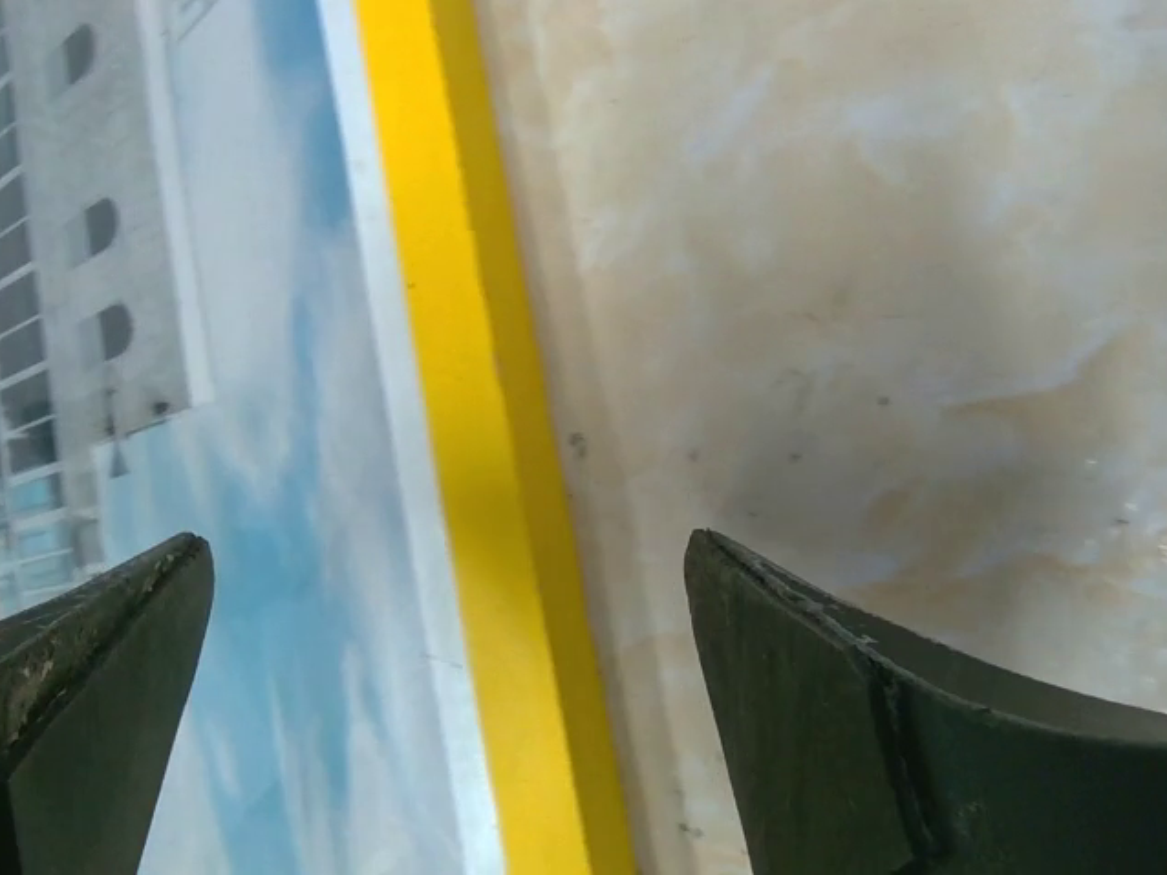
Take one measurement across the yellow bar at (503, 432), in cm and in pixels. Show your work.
Physical span ≈ 2.6 cm
Opposite edges: (434, 446), (551, 424)
Apparent span = sqrt((551 - 434)^2 + (446 - 424)^2) = 119 px
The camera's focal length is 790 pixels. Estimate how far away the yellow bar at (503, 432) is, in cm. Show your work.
Depth = focal length * physical span / apparent span = 790 * 2.6 / 119 = 17.3 cm
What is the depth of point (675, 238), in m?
0.161
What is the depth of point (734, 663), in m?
0.125
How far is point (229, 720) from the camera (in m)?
0.225
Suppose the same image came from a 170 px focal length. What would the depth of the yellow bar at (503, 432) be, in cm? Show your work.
Depth = focal length * physical span / apparent span = 170 * 2.6 / 119 = 3.7 cm
